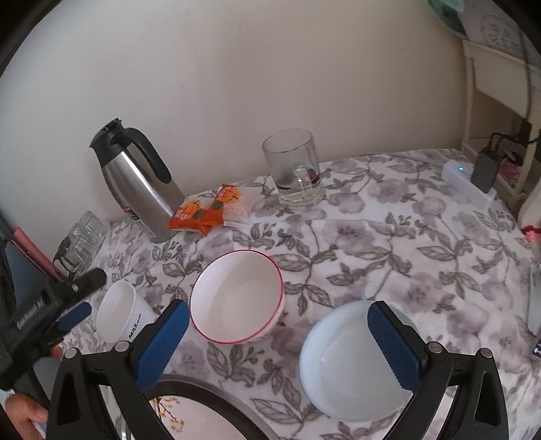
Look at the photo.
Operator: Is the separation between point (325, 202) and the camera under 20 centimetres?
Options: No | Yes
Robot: No
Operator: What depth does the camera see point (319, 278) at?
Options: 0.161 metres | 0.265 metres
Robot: 0.265 metres
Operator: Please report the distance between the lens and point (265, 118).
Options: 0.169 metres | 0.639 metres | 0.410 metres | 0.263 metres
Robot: 0.410 metres
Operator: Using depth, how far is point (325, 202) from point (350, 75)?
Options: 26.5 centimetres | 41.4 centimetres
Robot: 26.5 centimetres
